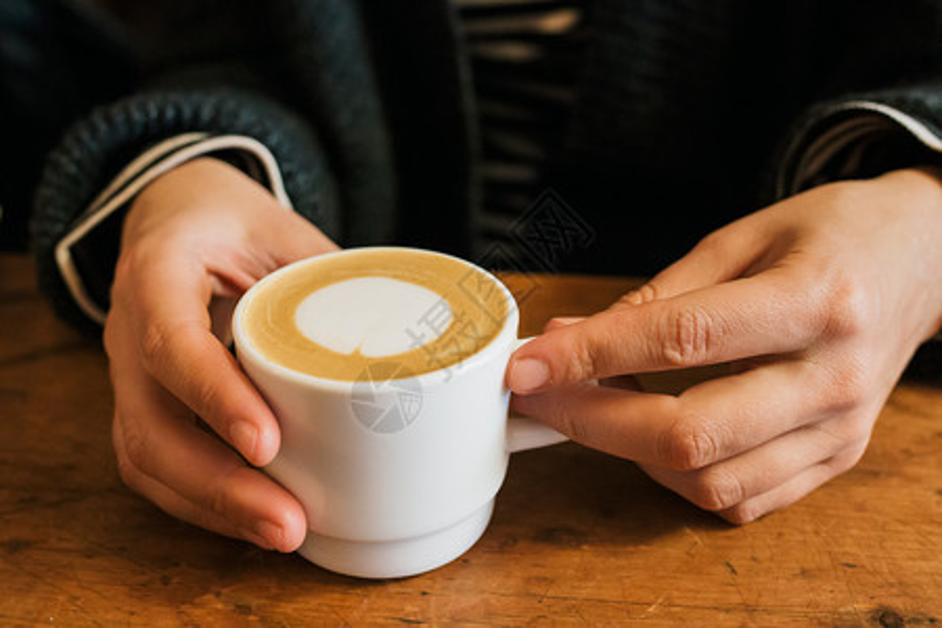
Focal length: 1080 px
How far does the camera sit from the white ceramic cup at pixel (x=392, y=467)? Approximately 33 cm
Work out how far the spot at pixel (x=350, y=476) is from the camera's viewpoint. Approximately 33 cm
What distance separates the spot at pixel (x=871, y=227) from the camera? Approximately 40 cm
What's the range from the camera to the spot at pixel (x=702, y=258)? Approximately 40 cm
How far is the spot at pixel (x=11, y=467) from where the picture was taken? Approximately 41 cm
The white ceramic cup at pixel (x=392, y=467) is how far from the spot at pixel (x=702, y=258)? Approximately 14 cm
